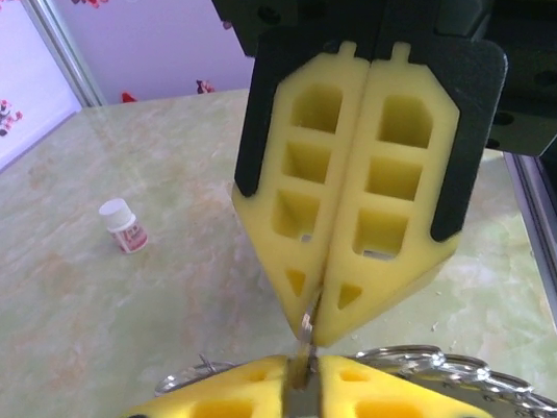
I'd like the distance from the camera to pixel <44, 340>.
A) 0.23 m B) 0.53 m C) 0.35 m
C

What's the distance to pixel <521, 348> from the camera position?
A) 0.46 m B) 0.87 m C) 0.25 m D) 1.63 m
C

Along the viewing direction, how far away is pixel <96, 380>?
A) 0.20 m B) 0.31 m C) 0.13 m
B

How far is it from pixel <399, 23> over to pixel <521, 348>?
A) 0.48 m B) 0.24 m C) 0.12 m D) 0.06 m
B

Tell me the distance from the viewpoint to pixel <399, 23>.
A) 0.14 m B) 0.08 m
B

